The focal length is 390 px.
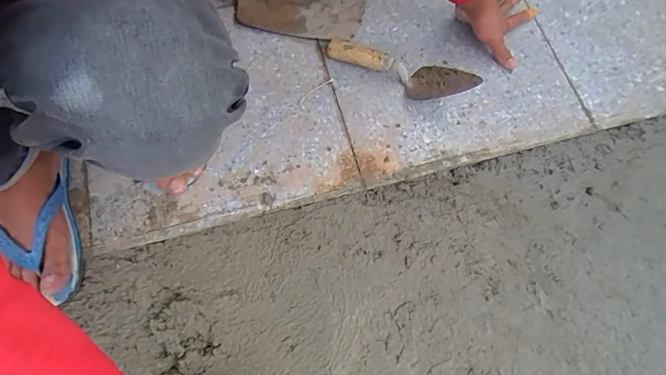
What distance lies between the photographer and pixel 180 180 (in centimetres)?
55.7

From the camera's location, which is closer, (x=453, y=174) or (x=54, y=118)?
(x=54, y=118)

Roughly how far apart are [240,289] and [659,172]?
0.685m

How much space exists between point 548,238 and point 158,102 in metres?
0.567

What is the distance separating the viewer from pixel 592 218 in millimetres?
590

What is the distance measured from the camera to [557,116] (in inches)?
25.00

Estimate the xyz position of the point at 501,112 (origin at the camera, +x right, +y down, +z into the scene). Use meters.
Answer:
(0.278, -0.124, 0.638)

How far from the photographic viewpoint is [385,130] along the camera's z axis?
0.620 metres

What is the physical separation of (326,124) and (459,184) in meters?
0.230

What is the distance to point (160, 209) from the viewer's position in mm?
568

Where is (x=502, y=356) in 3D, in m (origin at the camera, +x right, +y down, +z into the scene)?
(0.231, 0.230, 0.525)

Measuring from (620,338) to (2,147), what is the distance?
2.757 feet

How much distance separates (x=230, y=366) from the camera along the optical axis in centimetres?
51.2

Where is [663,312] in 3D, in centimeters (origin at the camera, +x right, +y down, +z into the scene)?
(47.4, 17.9, 55.3)

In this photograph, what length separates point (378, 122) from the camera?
2.047 feet

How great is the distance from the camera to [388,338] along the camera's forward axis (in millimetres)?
531

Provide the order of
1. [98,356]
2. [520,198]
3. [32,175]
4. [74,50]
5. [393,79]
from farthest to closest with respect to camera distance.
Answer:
1. [393,79]
2. [520,198]
3. [32,175]
4. [98,356]
5. [74,50]

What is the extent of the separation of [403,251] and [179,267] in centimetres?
32.1

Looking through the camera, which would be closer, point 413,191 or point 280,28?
point 413,191

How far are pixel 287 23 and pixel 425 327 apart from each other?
545mm

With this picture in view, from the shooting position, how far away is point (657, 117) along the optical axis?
0.644m

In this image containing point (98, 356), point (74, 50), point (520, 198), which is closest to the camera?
point (74, 50)

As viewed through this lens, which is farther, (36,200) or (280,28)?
(280,28)
